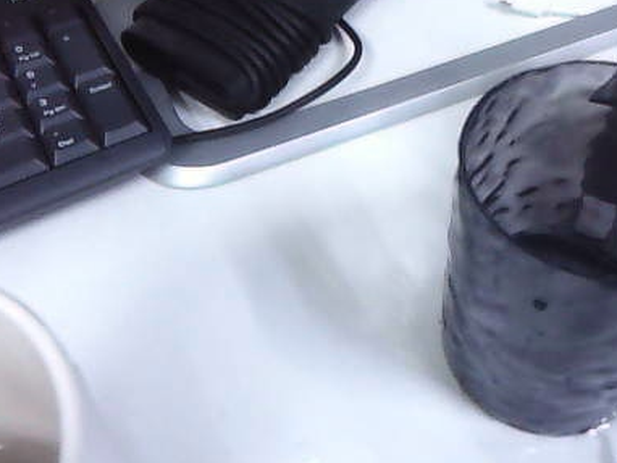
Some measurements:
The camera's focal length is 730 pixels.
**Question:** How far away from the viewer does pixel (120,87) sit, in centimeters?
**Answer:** Around 31.2cm.

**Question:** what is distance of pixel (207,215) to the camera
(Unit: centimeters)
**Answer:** I'd say 30.7cm.

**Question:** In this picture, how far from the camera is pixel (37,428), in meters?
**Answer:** 0.176m or so.

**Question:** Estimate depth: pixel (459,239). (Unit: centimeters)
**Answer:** I'd estimate 19.1cm.

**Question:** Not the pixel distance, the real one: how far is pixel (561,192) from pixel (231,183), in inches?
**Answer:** Straight line: 5.7in.

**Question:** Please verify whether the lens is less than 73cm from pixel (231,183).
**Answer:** yes

